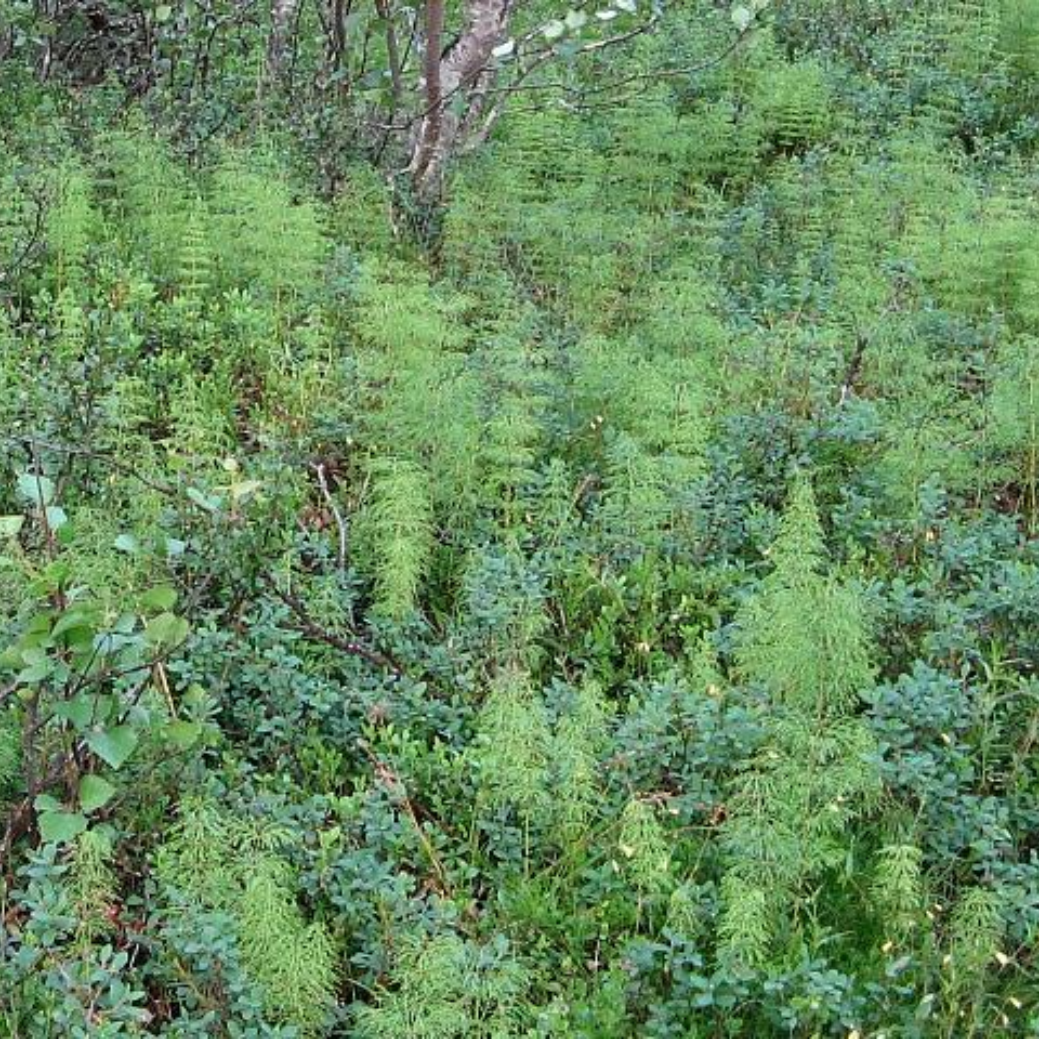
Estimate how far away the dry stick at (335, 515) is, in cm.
544.1
